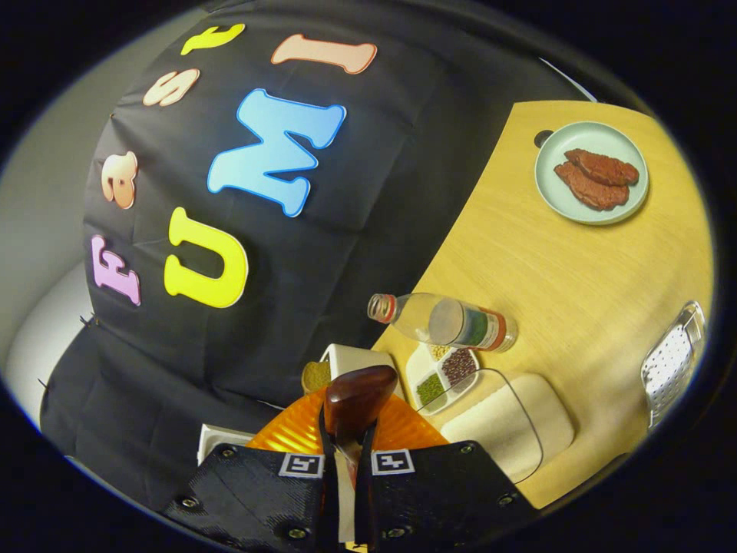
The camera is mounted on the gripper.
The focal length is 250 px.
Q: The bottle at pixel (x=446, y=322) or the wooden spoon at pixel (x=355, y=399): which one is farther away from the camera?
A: the bottle
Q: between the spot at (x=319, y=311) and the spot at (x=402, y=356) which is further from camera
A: the spot at (x=319, y=311)
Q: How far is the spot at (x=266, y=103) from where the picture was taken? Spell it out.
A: forty-four centimetres
